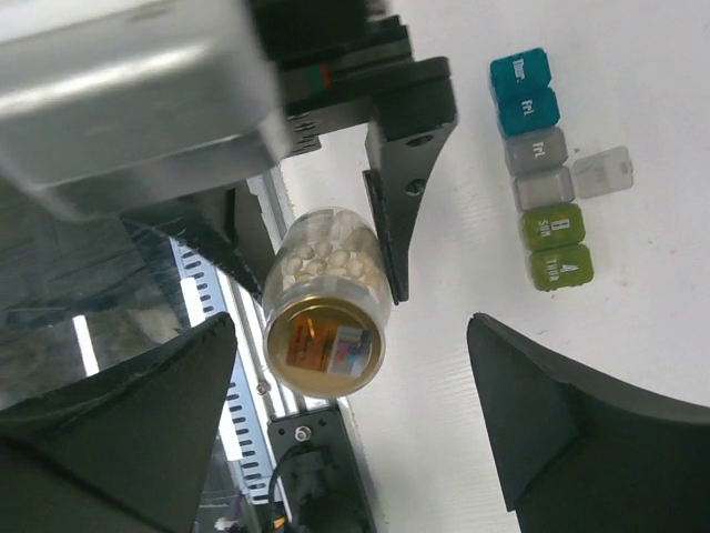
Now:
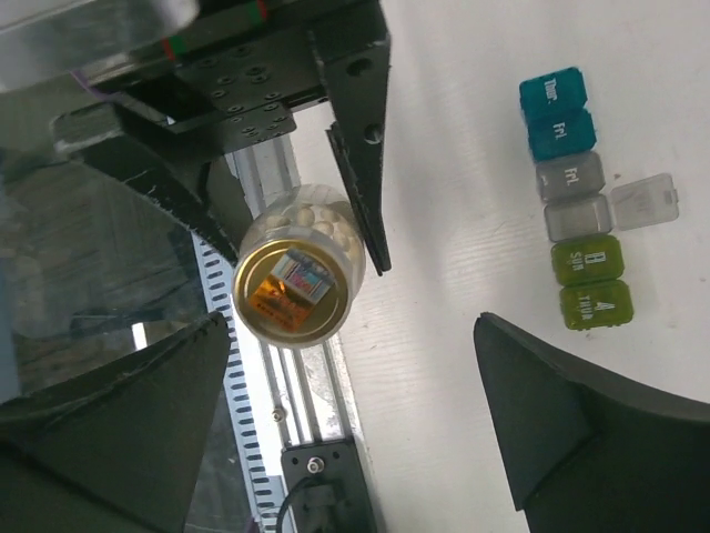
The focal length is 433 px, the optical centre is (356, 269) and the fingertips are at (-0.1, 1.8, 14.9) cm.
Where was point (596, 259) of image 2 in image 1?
[561, 225]
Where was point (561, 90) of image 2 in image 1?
[528, 69]
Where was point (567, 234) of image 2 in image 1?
[534, 204]
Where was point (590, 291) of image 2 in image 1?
[556, 255]
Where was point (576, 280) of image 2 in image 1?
[543, 245]
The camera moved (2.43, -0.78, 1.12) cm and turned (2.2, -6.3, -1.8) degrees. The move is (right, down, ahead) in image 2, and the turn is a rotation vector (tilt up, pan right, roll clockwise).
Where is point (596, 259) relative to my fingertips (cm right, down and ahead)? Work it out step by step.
In image 1: (561, 225)
Lens distortion: small
Corrected for the turn = (561, 225) rotated by (-2.2, 6.3, 1.8) degrees = (623, 247)
Shift in x = 623 - 596 = 27 px
Pixels from centre = 623 - 356 = 267 px
Depth = (focal length * move right - pixels from centre * move ahead) / shift = (433 * 2.43 - 267 * 1.12) / 27 = (1052.19 - 299.04) / 27 = 753.15 / 27 = 27.9 cm
Right of the camera = (x - centre x) * depth / focal length = (596 - 356) * 27.9 / 433 = 15.5 cm
Down from the camera = (y - centre y) * depth / focal length = (259 - 269) * 27.9 / 433 = -0.6 cm
From the fingertips = (right, down, depth) - fingertips = (15.5, -0.6, 27.9) - (-0.1, 1.8, 14.9) = (15.6, -2.4, 13.0) cm
Would closing now pinch that exact spot? no
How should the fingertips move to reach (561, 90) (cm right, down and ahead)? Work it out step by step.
In image 1: (528, 69)
Lens distortion: small
Corrected for the turn = (528, 69) rotated by (-2.2, 6.3, 1.8) degrees = (589, 85)
Shift in x = 589 - 561 = 28 px
Pixels from centre = 589 - 356 = 233 px
Depth = (focal length * move right - pixels from centre * move ahead) / shift = (433 * 2.43 - 233 * 1.12) / 28 = (1052.19 - 260.96) / 28 = 791.23 / 28 = 28.3 cm
Right of the camera ≈ 13.5 cm
Down from the camera ≈ -11.8 cm
From the fingertips = (right, down, depth) - fingertips = (13.5, -11.8, 28.3) - (-0.1, 1.8, 14.9) = (13.6, -13.6, 13.4) cm
Would closing now pinch that exact spot? no
